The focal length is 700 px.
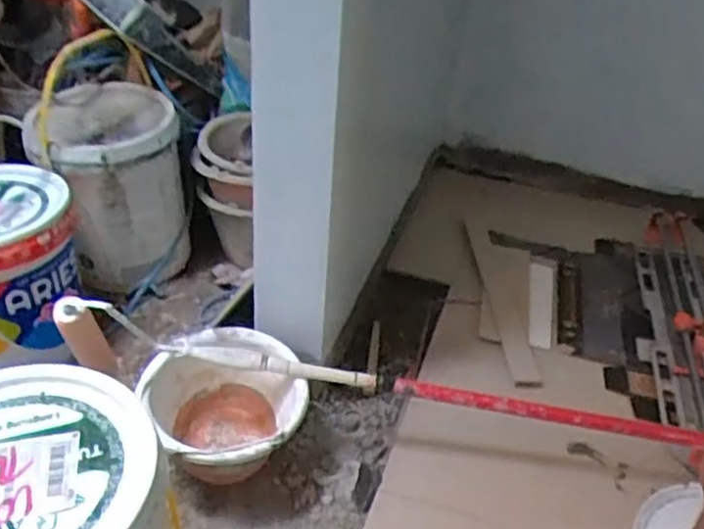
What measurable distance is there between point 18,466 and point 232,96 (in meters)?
1.023

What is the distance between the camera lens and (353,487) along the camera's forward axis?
1.131 m

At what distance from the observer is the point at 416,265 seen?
1.608 meters

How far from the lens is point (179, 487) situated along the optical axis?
1079 mm

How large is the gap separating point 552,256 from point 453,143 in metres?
0.400

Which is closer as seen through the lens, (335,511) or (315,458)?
(335,511)

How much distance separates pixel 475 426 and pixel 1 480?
759mm

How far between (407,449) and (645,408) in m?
0.458

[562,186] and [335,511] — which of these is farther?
[562,186]

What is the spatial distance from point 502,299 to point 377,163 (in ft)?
2.234

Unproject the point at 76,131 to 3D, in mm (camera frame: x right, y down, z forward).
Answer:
(-516, -249, 1319)

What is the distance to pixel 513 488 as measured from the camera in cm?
112.8

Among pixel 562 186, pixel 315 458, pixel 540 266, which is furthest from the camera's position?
pixel 562 186

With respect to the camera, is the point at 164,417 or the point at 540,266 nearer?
the point at 164,417

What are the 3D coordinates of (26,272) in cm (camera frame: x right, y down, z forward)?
(-52.7, 1.3, 114.1)

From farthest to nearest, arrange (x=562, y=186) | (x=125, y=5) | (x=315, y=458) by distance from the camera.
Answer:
(x=562, y=186), (x=125, y=5), (x=315, y=458)

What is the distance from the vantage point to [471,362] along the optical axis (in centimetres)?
133.0

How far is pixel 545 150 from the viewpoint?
5.646 feet

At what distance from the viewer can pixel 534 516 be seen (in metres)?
1.099

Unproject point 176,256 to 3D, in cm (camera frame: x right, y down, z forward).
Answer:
(-38.0, -1.8, 152.7)

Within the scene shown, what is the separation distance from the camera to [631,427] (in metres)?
1.088

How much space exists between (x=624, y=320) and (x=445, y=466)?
1.858ft

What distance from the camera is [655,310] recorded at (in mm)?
1499
